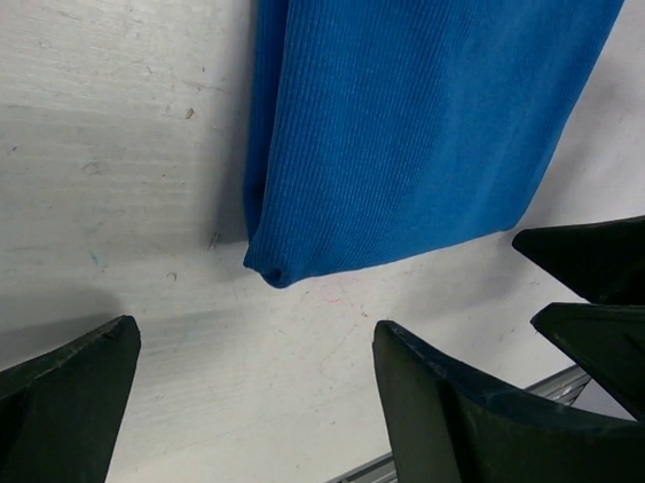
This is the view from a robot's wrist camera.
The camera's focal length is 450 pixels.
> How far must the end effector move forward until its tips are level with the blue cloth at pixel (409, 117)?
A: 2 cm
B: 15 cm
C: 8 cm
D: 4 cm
D
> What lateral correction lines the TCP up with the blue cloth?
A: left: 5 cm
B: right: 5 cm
B
